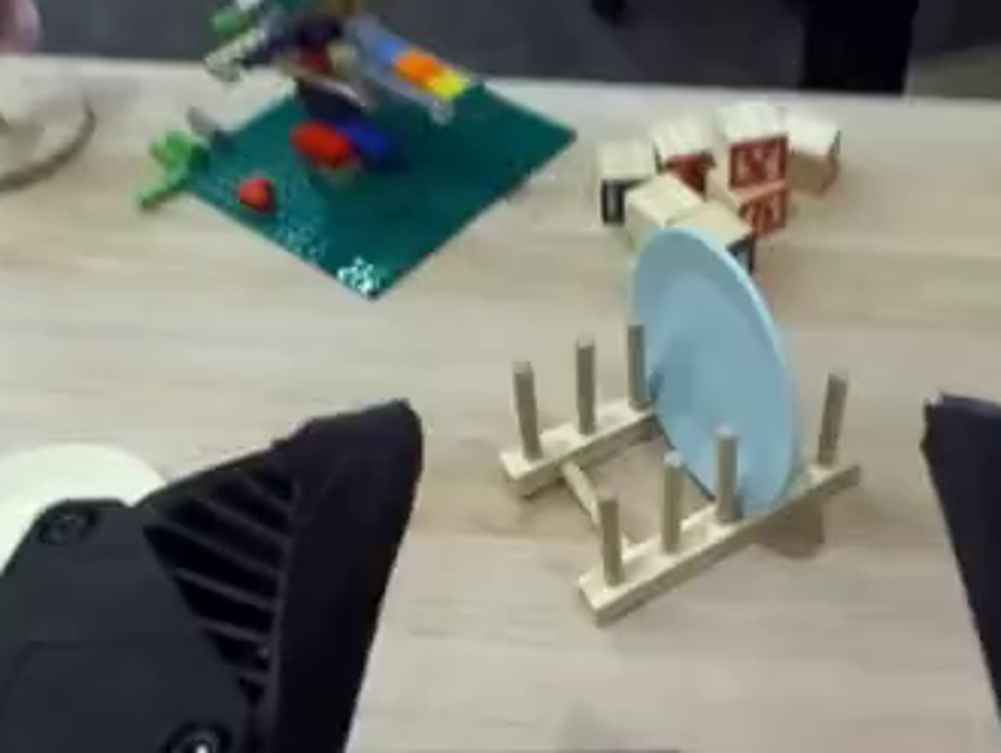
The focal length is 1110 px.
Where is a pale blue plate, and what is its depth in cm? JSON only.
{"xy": [717, 356], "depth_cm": 42.0}
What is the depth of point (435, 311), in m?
0.537
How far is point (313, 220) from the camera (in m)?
0.578
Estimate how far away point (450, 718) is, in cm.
40.3
